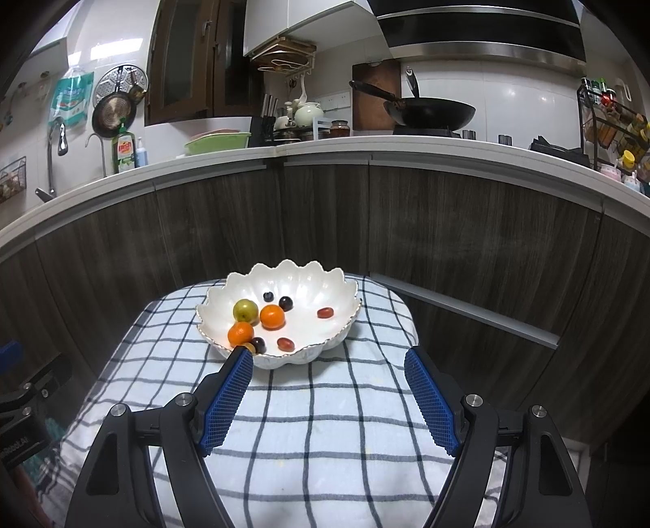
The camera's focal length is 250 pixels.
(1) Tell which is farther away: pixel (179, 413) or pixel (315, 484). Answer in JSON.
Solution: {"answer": "pixel (315, 484)"}
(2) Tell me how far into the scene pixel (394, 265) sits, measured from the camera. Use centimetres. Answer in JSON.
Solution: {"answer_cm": 67.6}
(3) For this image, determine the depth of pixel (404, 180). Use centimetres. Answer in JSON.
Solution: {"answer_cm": 55.9}
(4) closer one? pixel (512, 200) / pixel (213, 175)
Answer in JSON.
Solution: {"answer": "pixel (512, 200)"}
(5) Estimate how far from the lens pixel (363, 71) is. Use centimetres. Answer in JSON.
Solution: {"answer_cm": 92.8}
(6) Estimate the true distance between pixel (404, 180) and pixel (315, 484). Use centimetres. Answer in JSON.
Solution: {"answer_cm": 61.5}
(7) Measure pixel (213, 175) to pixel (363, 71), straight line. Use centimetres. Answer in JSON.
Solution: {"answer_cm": 94.0}
